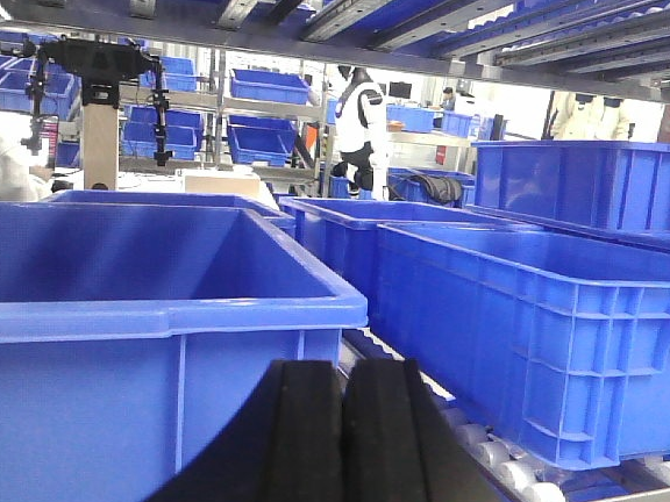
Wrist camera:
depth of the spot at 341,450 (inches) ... 3.4
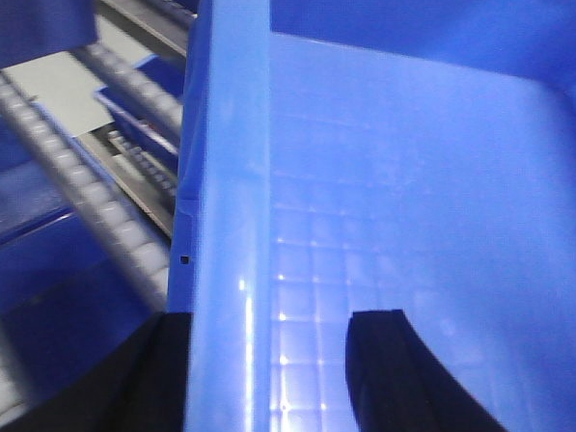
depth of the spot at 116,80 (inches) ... 24.6
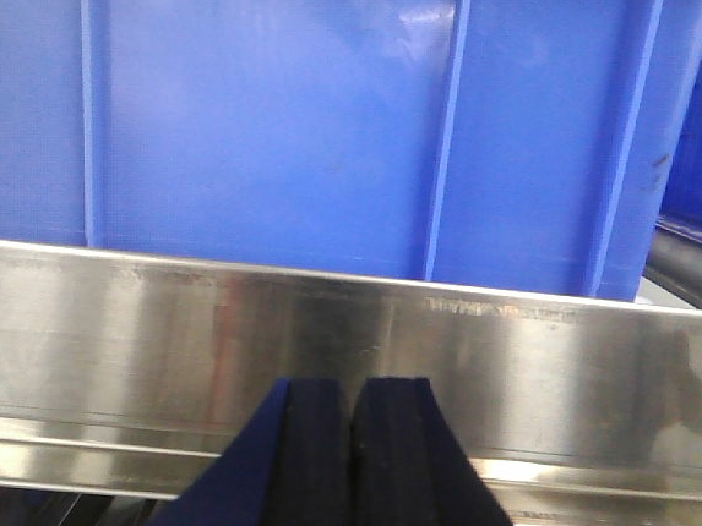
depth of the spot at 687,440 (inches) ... 9.3
